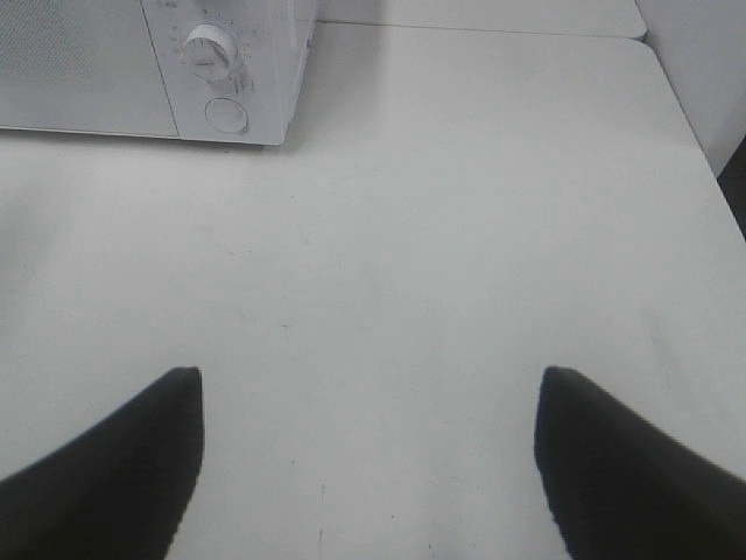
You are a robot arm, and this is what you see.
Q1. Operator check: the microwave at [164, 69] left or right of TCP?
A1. Left

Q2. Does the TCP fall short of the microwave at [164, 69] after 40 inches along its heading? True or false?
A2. False

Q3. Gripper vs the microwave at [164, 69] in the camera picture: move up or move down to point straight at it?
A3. Up

